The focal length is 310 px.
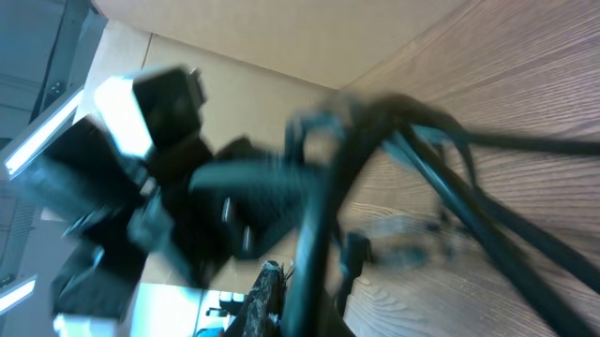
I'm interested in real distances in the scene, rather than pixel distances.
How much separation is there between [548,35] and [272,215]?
432 mm

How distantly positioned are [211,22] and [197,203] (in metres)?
0.76

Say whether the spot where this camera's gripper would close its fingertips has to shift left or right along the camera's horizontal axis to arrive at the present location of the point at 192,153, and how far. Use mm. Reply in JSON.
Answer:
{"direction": "left", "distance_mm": 63}

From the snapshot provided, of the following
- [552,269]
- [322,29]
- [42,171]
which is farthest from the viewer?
[322,29]

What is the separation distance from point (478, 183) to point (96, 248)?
460mm

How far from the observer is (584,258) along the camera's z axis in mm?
296

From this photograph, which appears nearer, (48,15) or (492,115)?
(492,115)

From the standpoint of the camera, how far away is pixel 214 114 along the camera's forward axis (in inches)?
40.70

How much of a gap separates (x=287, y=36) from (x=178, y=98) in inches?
26.86

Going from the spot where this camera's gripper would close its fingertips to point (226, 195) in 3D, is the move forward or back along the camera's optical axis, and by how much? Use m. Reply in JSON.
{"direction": "forward", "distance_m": 0.065}

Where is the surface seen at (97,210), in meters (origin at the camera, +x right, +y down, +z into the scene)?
(-0.137, 0.030, 0.207)

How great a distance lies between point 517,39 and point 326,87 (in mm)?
674

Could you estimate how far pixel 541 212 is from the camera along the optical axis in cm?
34.2

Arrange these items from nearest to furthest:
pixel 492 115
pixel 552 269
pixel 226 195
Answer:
pixel 226 195, pixel 552 269, pixel 492 115

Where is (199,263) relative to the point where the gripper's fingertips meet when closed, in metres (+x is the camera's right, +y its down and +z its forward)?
(-0.056, 0.021, 0.080)

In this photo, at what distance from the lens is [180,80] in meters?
0.17

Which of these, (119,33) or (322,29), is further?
(119,33)

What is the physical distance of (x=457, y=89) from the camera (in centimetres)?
50.9

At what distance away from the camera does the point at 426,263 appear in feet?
1.64

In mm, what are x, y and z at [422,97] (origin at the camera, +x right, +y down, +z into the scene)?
(246, -137, 599)

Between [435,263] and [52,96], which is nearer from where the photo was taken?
[435,263]

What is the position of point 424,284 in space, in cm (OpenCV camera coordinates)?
(20.6, 19.1, 49.4)

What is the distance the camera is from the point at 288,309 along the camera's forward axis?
6.5 cm

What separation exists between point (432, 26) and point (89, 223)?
0.66m

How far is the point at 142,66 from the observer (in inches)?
38.85

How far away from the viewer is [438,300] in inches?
18.10

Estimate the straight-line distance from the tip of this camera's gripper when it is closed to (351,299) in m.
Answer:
0.68
